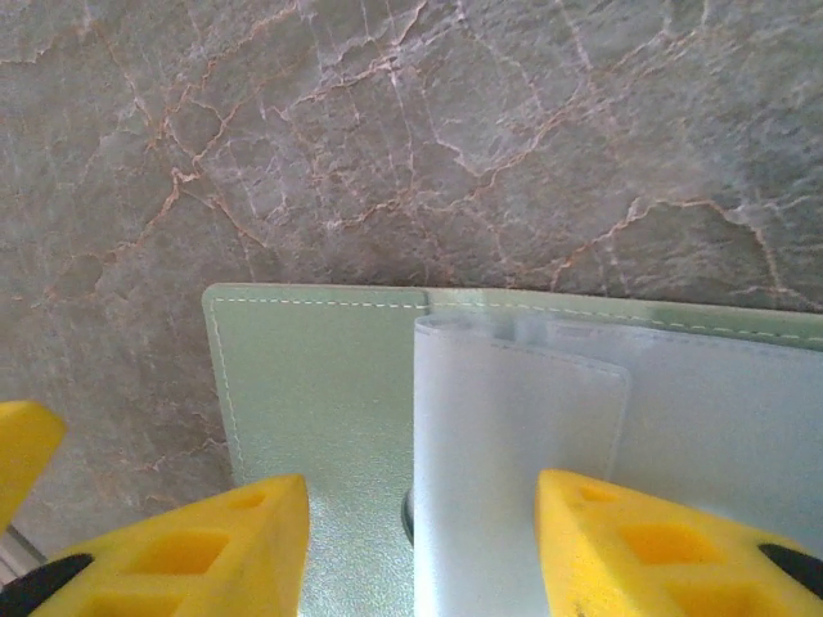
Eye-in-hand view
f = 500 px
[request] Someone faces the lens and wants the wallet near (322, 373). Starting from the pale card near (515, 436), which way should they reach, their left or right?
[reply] Right.
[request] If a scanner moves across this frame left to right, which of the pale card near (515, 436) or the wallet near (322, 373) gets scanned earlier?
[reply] The wallet.
